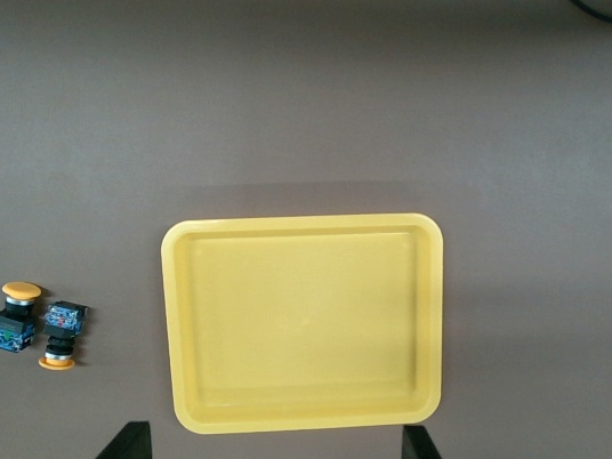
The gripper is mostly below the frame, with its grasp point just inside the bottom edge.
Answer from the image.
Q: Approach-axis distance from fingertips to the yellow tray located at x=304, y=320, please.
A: 398mm
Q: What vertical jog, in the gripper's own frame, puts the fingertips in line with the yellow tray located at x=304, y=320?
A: 43mm down
